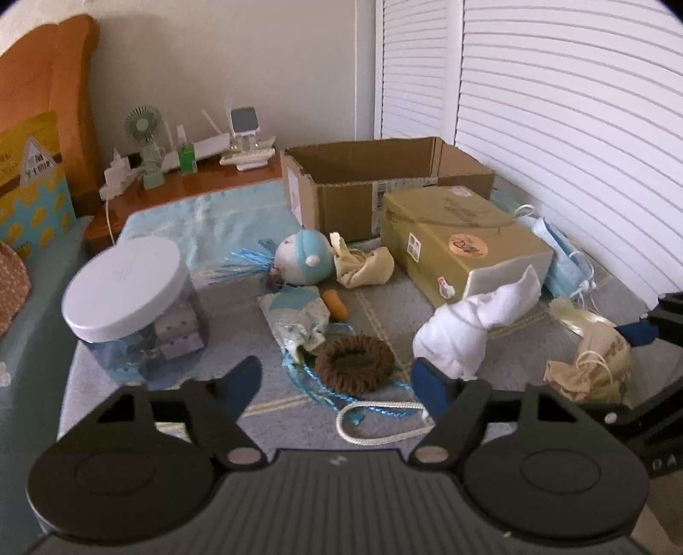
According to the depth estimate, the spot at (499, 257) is 19.8 centimeters from the camera.
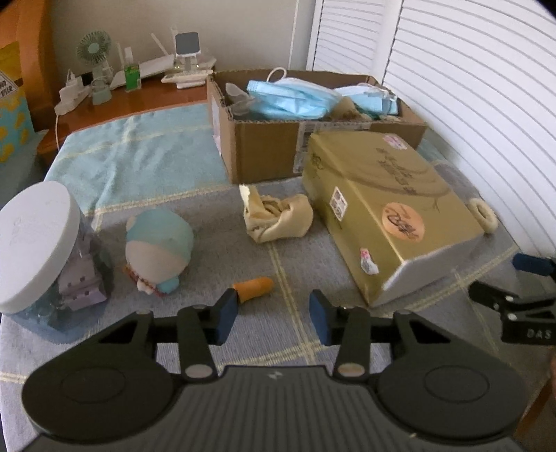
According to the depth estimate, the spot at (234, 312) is 12.5 centimeters from the camera.
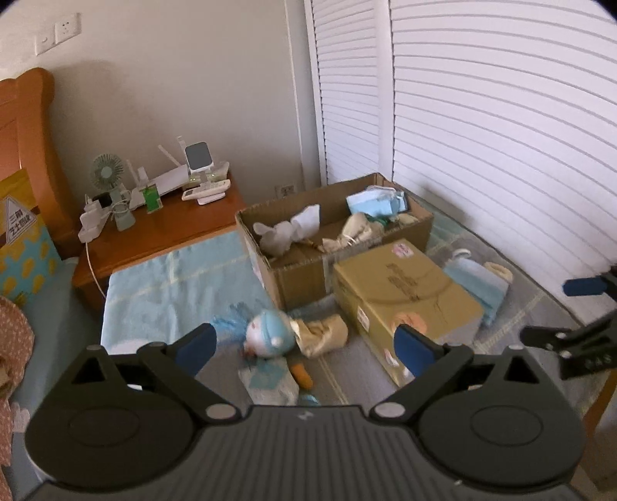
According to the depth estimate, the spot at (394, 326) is 22.3 centimeters from the camera.
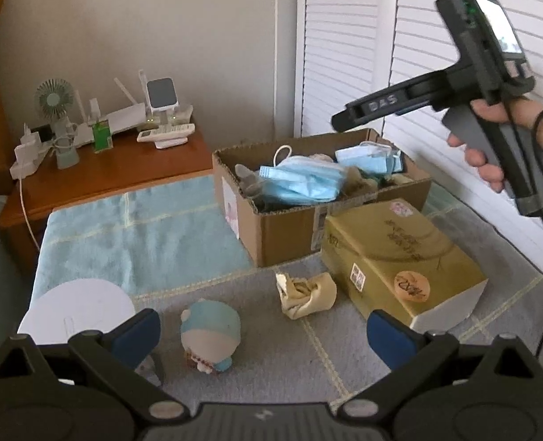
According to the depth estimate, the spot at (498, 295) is 28.4 centimeters from the camera.
